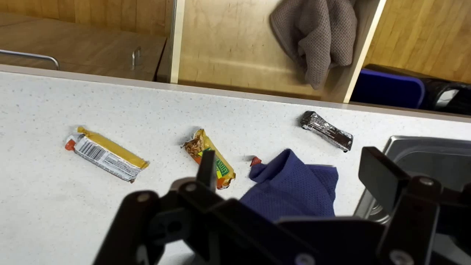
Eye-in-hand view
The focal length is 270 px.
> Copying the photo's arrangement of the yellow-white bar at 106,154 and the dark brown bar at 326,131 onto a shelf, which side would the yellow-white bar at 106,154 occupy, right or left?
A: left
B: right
A
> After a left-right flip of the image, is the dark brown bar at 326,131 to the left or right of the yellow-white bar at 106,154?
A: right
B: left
B
